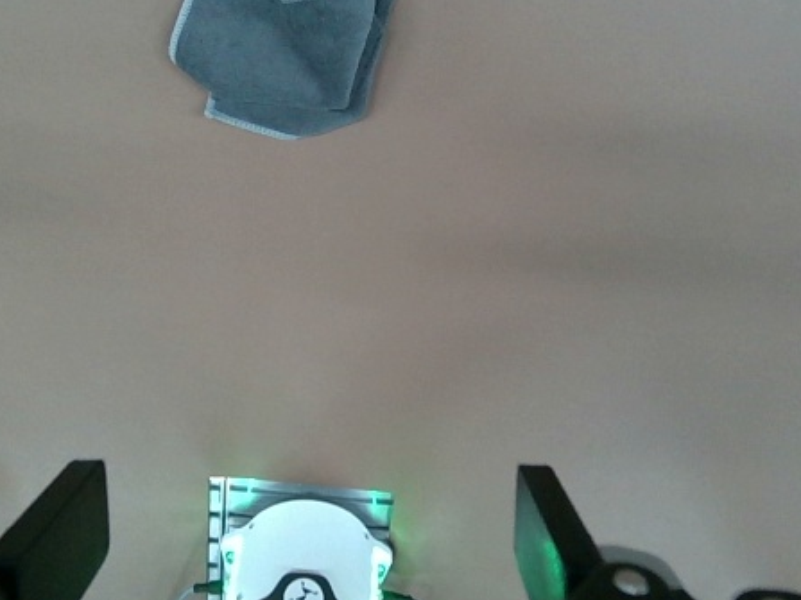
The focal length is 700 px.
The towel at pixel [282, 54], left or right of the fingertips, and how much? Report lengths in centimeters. left by 5.0 centimeters
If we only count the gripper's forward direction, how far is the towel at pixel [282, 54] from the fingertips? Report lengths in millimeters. about 398 millimeters
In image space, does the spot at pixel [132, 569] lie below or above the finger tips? below
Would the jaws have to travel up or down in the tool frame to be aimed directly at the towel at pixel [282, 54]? up
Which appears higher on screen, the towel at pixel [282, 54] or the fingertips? the towel at pixel [282, 54]
